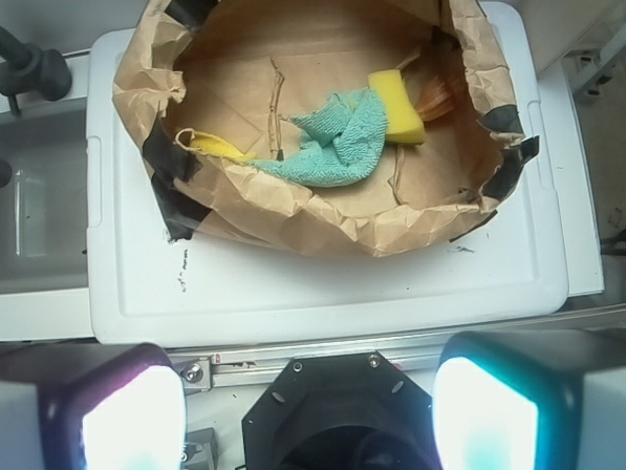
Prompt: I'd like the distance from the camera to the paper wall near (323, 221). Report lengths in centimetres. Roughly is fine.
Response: ~18 centimetres

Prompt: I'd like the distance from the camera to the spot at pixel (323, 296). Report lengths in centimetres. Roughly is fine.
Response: ~29 centimetres

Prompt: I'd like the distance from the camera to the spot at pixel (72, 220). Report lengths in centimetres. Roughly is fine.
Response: ~30 centimetres

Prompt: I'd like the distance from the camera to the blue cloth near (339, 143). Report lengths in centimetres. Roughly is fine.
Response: ~28 centimetres

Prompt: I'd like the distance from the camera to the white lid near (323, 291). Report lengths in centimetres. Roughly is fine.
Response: ~29 centimetres

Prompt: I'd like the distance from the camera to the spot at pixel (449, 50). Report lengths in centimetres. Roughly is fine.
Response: ~29 centimetres

